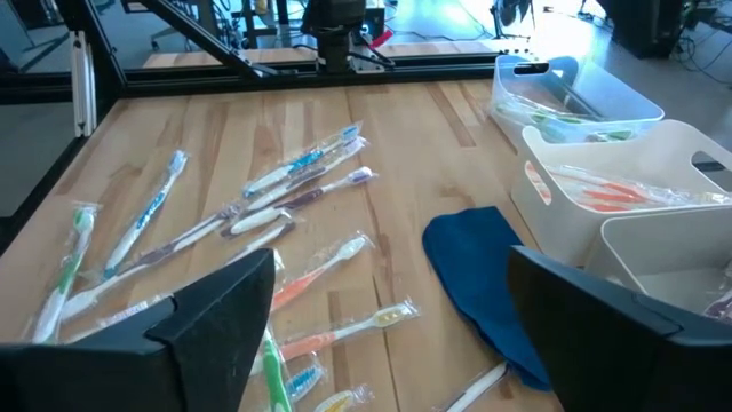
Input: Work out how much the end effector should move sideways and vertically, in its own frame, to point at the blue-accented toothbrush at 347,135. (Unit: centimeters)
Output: left: 3.6 centimeters and down: 4.1 centimeters
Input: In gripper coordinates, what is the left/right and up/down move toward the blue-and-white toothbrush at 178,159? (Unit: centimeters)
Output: left: 24.6 centimeters and down: 5.9 centimeters
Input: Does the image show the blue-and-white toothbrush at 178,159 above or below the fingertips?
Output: above
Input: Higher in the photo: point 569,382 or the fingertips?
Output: the fingertips
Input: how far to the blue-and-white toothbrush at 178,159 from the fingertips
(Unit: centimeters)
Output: about 44.3 centimeters
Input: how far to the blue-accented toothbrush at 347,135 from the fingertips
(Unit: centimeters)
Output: about 43.5 centimeters
